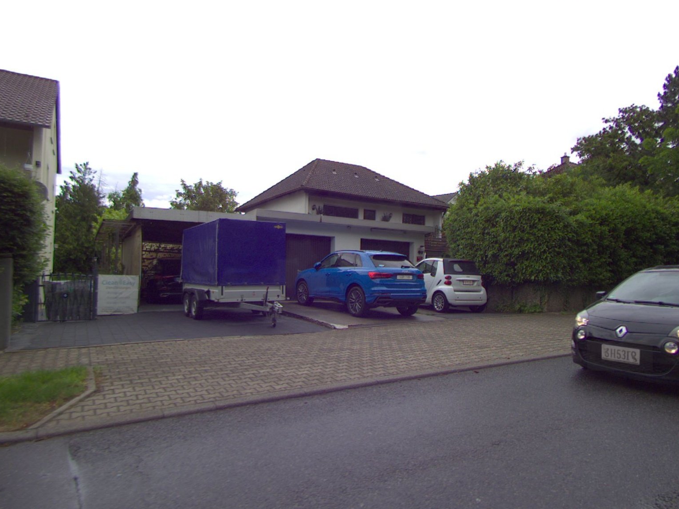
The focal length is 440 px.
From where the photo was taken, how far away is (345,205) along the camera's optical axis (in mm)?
31422

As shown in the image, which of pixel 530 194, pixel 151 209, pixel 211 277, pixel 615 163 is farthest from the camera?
pixel 615 163

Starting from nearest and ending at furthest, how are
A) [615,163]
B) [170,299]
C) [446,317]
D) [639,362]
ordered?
1. [639,362]
2. [446,317]
3. [170,299]
4. [615,163]

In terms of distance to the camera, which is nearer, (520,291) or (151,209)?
(151,209)

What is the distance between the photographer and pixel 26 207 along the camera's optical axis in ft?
20.5

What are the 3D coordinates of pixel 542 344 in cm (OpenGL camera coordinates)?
(338, -145, -753)

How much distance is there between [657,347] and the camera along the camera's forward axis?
19.5 ft

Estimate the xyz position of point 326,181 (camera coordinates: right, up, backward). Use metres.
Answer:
(-0.80, 4.25, -26.41)

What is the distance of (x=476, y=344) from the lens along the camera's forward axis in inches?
287

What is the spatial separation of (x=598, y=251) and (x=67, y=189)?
41.4 m

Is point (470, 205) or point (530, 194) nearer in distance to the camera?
point (530, 194)

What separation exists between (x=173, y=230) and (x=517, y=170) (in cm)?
1198

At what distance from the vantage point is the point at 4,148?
48.5ft

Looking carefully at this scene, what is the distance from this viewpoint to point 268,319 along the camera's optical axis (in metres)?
9.34

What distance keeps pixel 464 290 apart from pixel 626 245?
6.09 m

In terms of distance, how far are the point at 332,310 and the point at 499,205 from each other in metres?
6.23

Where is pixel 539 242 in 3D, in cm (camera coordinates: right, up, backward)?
(555, 32, -1258)

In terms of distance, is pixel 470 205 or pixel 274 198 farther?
pixel 274 198

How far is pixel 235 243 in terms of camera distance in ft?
30.4

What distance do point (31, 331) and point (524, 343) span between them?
27.5 feet

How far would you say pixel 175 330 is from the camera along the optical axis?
7745 millimetres

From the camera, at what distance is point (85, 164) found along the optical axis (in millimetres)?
39662

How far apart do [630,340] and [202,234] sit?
8204 mm
